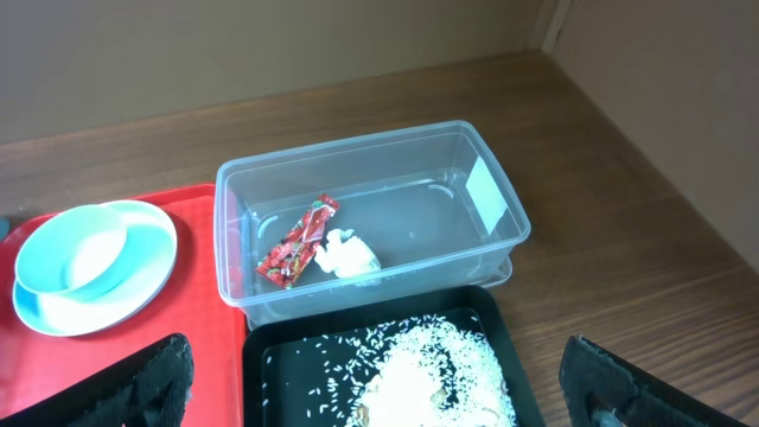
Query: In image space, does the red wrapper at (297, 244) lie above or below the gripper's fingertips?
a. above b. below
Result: a
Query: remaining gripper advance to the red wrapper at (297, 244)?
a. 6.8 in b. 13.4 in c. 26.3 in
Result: b
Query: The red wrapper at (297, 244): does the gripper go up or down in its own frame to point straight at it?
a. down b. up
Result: a
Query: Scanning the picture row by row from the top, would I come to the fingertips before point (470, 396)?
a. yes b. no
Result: a
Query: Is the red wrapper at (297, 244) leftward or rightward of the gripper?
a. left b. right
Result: a
